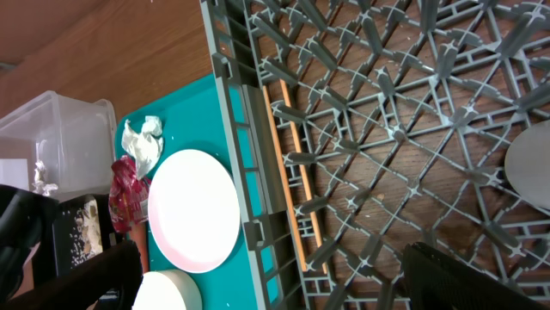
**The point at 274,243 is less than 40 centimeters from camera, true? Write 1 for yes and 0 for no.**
1

